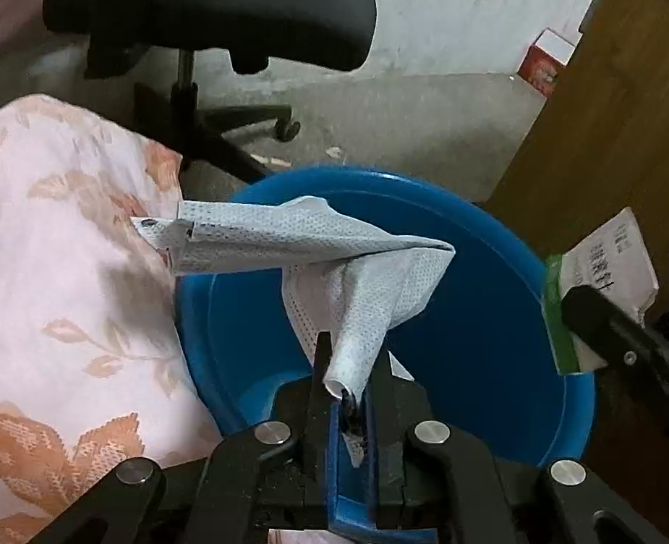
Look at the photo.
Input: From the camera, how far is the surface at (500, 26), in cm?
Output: I'd say 155.8 cm.
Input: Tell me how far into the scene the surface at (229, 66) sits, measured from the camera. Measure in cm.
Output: Depth: 107.2 cm.
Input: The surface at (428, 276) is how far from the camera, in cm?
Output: I'd say 14.2 cm.
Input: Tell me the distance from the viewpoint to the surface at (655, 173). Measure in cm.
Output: I'd estimate 53.5 cm.
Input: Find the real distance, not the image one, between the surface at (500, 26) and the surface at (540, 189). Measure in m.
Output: Somewhere around 1.266 m.
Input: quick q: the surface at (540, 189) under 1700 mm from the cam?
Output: yep
